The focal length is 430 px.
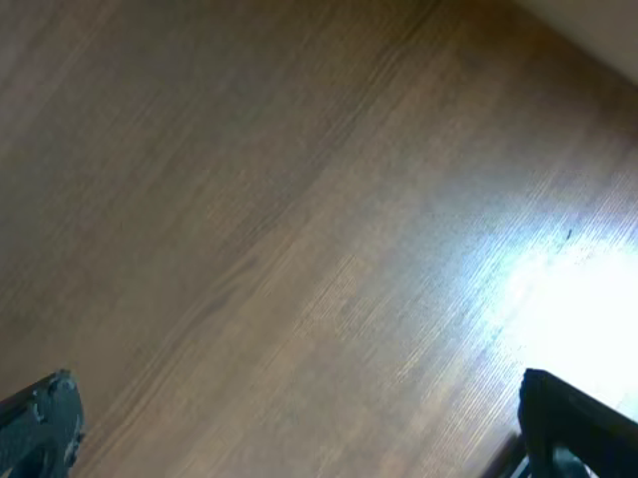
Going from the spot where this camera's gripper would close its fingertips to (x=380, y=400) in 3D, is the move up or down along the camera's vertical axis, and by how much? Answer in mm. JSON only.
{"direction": "down", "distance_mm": 126}

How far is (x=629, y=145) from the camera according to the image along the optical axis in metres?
0.46

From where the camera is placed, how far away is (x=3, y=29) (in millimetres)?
430

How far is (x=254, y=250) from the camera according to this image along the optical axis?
43.4 centimetres

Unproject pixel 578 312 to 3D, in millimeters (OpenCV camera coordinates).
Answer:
(259, 74, 448)

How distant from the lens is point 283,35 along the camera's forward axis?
1.455 ft

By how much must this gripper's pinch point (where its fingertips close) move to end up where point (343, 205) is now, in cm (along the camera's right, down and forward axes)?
(3.1, -6.9, 34.5)

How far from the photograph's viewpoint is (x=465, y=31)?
1.487 ft

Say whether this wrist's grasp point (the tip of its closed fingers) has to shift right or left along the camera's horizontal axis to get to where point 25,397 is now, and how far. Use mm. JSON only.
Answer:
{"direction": "left", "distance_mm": 47}

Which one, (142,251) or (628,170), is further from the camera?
(628,170)

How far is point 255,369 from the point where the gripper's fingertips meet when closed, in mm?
353

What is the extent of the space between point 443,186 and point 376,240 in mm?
87

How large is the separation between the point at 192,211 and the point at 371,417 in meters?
0.27

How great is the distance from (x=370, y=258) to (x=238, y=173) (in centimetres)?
15.9

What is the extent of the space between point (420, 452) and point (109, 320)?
1.112 ft

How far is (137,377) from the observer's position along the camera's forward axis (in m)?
0.42

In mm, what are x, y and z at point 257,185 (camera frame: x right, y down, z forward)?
(-63, -55, 436)

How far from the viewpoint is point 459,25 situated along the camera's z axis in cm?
45.3

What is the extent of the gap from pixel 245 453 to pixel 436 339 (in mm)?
223

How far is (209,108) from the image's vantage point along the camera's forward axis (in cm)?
43.7

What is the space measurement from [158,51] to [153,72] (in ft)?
0.08

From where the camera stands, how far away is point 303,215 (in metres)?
0.44

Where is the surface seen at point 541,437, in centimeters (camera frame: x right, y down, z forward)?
(4.4, 3.9, 8.8)
